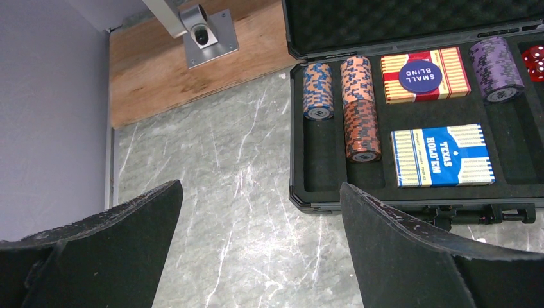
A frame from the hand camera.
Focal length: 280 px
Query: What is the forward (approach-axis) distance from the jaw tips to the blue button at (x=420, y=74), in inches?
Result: 8.1 inches
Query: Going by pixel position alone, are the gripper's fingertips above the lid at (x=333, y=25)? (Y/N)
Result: N
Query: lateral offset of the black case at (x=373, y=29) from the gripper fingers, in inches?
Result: Right: 5.6 inches
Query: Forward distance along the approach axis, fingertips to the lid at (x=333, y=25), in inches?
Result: 12.0 inches
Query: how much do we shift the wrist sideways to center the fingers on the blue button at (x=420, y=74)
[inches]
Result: Right: 7.2 inches
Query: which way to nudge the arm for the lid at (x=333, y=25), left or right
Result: Right
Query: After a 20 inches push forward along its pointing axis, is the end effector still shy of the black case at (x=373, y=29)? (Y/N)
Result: N
